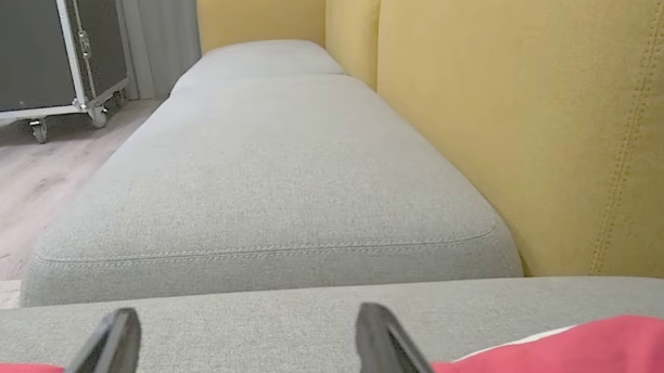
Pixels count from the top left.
Guess how far the spot at (x=558, y=53) is from the lens.
0.596 m

In terms of distance to the camera, which is greater: the spot at (x=136, y=161) or the spot at (x=23, y=191)?
The spot at (x=23, y=191)

Could you check if the spot at (x=375, y=233) is closer to the camera than 1 m? Yes or no?
Yes

How far into the scene is the spot at (x=522, y=259), counting from the camera?
0.634 m

Would the spot at (x=410, y=197) be more than 0.98 m from the camera in this shot? Yes or no?
No

From the camera, how far is the spot at (x=585, y=44)?
0.552 m

